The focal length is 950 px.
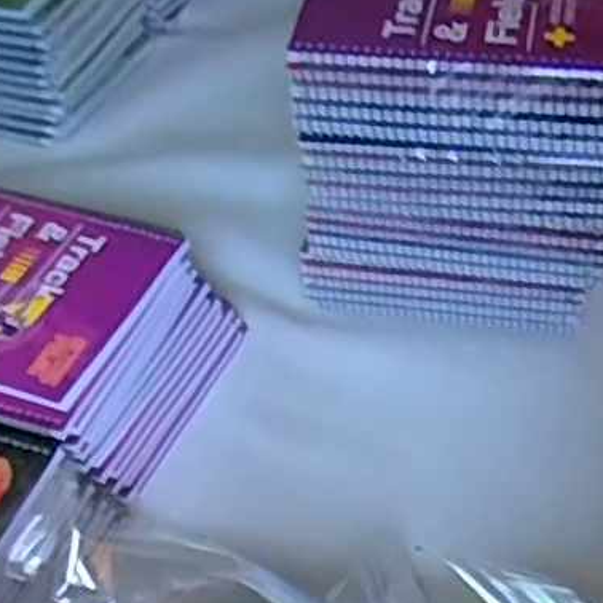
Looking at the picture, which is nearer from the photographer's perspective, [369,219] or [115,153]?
[369,219]

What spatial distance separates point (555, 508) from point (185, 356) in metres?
0.270

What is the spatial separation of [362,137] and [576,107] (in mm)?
123

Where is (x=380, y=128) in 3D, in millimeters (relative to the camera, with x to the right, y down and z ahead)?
(46, -98, 550)

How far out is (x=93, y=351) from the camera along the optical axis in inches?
23.37

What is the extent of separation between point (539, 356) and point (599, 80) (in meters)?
0.219

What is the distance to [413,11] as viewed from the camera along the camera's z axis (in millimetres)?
541

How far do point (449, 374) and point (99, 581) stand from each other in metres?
0.261

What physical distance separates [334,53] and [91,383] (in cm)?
23.8

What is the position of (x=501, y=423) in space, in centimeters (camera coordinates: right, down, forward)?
(13.8, 8.4, 63.9)

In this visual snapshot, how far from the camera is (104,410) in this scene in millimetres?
589

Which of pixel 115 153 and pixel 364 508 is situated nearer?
pixel 364 508

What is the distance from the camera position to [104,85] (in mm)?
893

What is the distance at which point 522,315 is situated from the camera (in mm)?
648

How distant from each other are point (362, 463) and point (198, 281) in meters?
0.165

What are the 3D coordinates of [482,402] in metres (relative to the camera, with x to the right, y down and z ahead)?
(0.124, 0.069, 0.641)

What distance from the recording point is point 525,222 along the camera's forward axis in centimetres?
57.9

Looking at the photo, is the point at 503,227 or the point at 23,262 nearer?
the point at 503,227

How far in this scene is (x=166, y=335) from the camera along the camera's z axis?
0.637 metres

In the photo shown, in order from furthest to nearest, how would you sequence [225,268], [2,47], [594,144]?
[2,47] > [225,268] > [594,144]

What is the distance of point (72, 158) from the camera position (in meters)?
0.881

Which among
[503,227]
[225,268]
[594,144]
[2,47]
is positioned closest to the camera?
[594,144]

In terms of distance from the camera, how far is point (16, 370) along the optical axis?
22.56 inches
